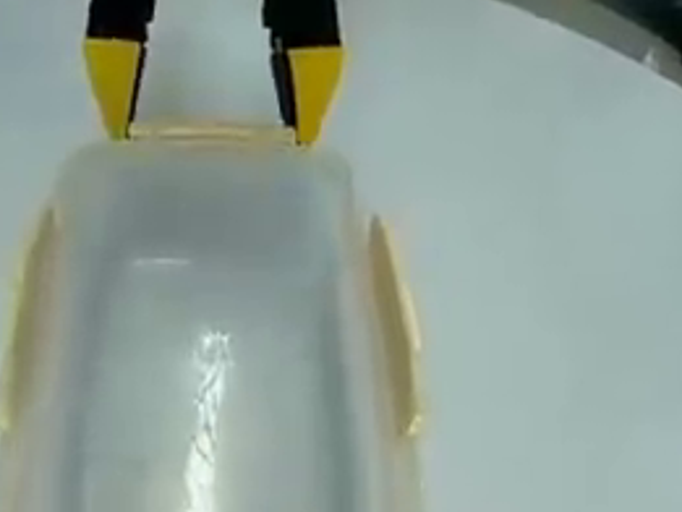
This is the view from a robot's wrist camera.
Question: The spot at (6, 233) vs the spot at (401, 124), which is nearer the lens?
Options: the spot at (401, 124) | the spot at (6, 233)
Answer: the spot at (6, 233)

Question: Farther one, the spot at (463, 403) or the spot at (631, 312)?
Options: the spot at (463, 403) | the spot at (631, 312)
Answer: the spot at (631, 312)

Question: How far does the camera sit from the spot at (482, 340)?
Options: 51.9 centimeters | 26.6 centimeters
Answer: 26.6 centimeters

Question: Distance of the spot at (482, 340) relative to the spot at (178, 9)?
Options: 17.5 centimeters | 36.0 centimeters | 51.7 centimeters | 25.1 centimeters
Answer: 36.0 centimeters

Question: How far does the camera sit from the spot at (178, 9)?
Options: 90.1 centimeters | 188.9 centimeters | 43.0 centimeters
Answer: 43.0 centimeters

